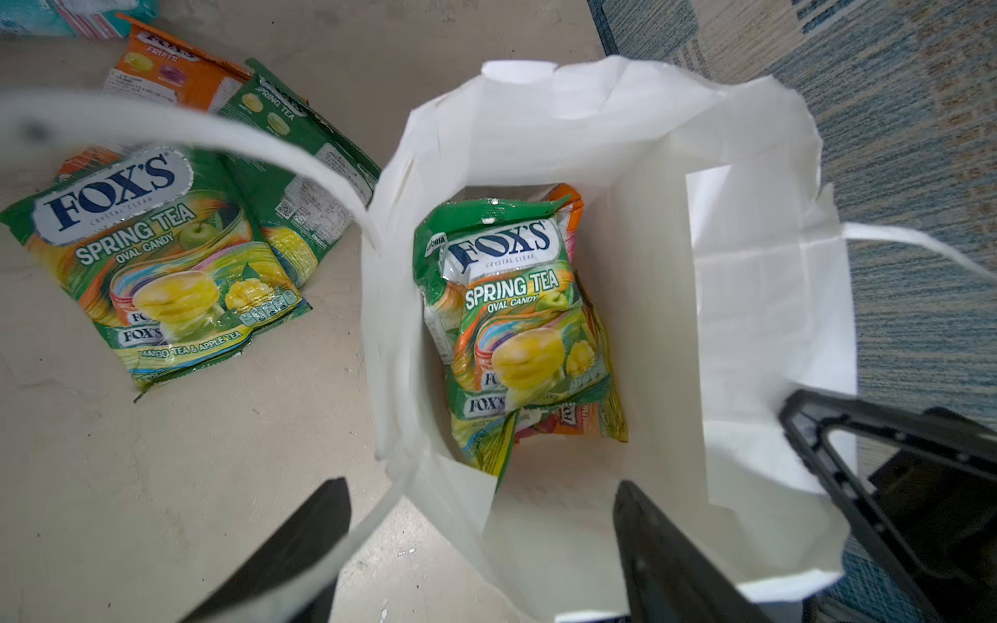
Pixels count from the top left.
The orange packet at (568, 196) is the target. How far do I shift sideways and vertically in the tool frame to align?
Right by 5.5 cm and up by 4.4 cm.
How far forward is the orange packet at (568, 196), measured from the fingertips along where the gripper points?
~16.7 cm.
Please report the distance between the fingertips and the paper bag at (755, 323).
~13.8 cm.
